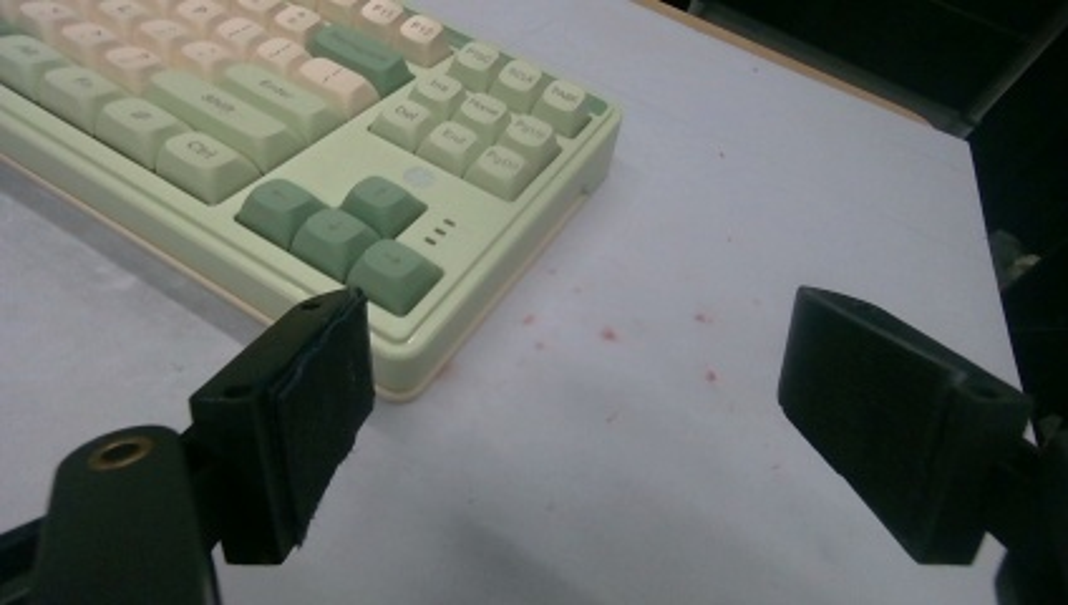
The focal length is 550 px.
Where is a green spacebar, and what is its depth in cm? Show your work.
Position in the image: (197, 102)
Edges: (156, 74), (289, 157)
Apparent size = sqrt((289 - 156)^2 + (157 - 74)^2) = 157 px
True size ≈ 5.0 cm
Depth = focal length * true size / apparent size = 550 * 5.0 / 157 = 17.5 cm
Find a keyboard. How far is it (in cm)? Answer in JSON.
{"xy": [323, 144], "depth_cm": 17.7}
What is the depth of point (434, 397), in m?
0.154
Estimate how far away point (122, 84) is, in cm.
17.2
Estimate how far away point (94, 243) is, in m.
0.161
